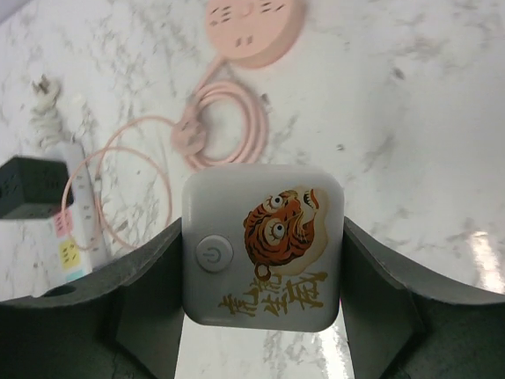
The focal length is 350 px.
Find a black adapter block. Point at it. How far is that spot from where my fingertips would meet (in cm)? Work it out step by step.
Where the fingertips would meet: pixel (263, 223), depth: about 14.9 cm
Black adapter block: pixel (27, 185), depth: about 38.3 cm
Forward = object depth - fingertip depth = 38.3 - 14.9 = 23.4 cm
Right of the fingertips: about -26.9 cm
Down from the fingertips: about -0.9 cm
Straight-line distance = sqrt(forward^2 + right^2 + down^2) = sqrt(23.4^2 + (-26.9)^2 + (-0.9)^2) = 35.7 cm
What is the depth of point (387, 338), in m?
0.082
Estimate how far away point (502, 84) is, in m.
0.263
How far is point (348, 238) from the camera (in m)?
0.117
